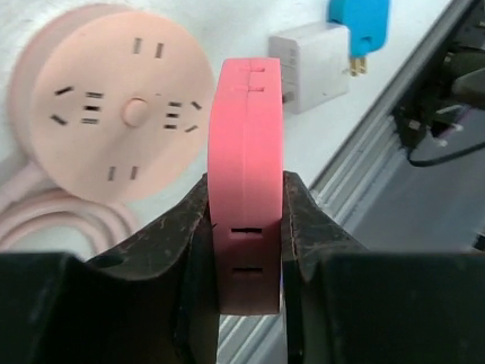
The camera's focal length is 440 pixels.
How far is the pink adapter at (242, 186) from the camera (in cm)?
9.6
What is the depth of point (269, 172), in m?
0.097
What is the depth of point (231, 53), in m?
0.294
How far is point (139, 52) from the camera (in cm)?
21.6
